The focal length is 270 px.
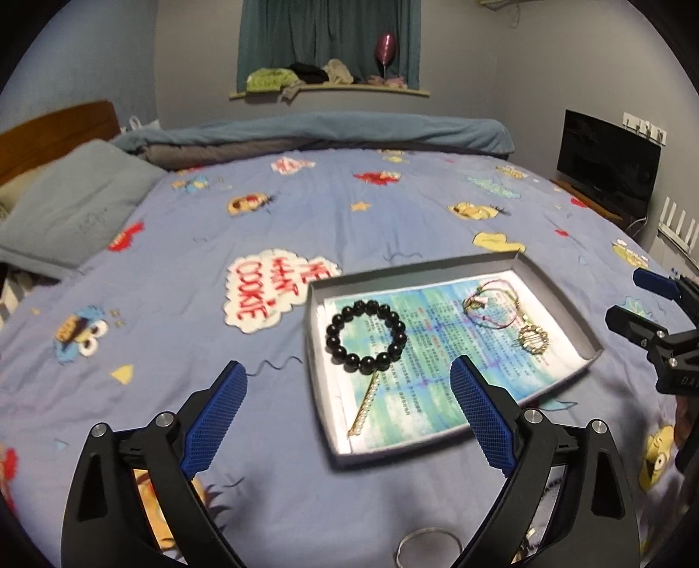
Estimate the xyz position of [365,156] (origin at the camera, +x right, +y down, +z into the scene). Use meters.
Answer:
(0.055, -0.472, 0.877)

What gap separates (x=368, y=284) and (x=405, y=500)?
0.227m

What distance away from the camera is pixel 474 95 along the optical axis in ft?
5.777

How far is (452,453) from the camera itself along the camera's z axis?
6.77 inches

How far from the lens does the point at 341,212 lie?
1.652 ft

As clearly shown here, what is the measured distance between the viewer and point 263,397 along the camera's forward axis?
0.707 ft

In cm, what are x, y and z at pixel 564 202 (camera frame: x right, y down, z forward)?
(68.1, -27.2, 61.9)

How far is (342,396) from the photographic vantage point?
220mm

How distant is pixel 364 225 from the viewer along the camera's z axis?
18.14 inches

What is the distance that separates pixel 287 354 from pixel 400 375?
0.110 meters

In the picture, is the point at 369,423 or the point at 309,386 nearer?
the point at 369,423

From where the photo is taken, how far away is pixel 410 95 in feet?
5.878

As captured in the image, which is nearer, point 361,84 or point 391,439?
point 391,439

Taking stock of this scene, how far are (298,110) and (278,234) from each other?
6.182ft

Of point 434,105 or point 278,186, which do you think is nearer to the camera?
point 278,186

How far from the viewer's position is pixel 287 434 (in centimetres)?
19.1

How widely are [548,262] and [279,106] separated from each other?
6.941ft

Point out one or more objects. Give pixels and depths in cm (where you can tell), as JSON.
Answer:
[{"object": "gold pearl hair pin", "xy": [366, 404], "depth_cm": 21.3}, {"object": "cartoon bedspread", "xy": [175, 271], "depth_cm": 34.8}, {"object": "thin silver bangle", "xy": [429, 546]}, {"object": "shallow grey tray", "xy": [315, 349], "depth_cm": 23.9}, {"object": "black bead bracelet", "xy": [366, 337]}]
